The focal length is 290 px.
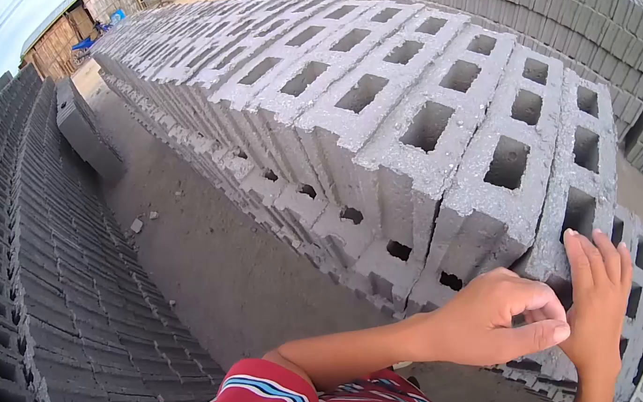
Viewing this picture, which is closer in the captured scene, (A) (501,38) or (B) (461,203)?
(B) (461,203)

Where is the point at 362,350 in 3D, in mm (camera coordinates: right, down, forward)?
(32, 129, 223)

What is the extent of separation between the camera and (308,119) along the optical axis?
33.4 cm

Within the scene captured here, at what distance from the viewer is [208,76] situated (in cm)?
45.0

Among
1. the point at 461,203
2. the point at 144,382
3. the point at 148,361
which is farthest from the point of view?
the point at 148,361

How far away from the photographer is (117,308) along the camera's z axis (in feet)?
3.075

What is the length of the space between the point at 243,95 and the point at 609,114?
0.565 meters

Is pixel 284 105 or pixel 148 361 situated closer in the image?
pixel 284 105

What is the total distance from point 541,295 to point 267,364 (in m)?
0.218

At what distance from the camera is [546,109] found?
279 mm

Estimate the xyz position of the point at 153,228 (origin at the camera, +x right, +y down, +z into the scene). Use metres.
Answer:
(-1.227, 0.188, 1.837)

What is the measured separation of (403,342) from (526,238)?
5.65 inches

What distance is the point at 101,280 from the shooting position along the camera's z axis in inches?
38.59

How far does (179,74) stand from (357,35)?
357 millimetres

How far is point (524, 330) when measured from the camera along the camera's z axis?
14.1 centimetres

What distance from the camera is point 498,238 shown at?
0.249m

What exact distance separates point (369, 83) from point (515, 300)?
0.325 metres

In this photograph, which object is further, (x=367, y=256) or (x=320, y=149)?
(x=367, y=256)

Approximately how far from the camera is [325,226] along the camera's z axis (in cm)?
48.6

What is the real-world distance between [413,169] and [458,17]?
37.5cm

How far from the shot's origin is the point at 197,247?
1636 mm

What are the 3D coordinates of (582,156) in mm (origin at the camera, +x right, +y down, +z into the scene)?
(375, -68, 286)

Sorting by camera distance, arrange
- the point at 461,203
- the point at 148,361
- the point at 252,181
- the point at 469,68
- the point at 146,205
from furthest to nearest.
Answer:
1. the point at 146,205
2. the point at 148,361
3. the point at 252,181
4. the point at 469,68
5. the point at 461,203
